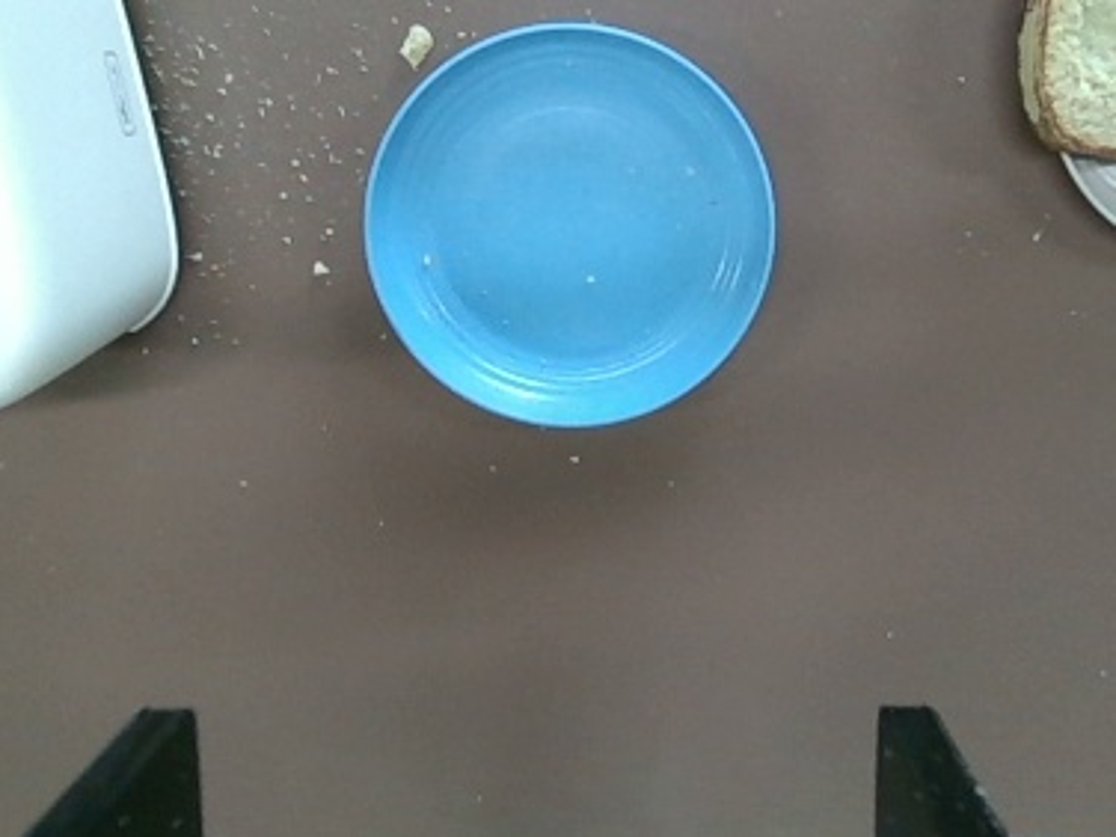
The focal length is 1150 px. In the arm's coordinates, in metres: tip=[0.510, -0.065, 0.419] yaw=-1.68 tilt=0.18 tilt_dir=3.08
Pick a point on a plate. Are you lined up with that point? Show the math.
Plate: pixel (568, 182)
Going straight down, the gripper lands at: (585, 194)
Gap right in the picture: about -0.008 m
Gap up in the picture: about 0.006 m
Picture right, in the arm's axes = (cos(yaw), sin(yaw)) = (cos(-1.68), sin(-1.68)) = (-0.109, -0.994)
Picture up, in the arm's axes = (-sin(yaw), cos(yaw)) = (0.994, -0.109)
Move = gap right * picture right + gap up * picture up = -0.008 * (-0.109, -0.994) + 0.006 * (0.994, -0.109) = (0.007, 0.007) m
New position = tip + move = (0.510, -0.065) + (0.007, 0.007) = (0.517, -0.058) m
Length of the move = sqrt(0.007^2 + 0.007^2) = 0.010 m
Lined up (within 0.02 m)? 0.010 < 0.02, so yes
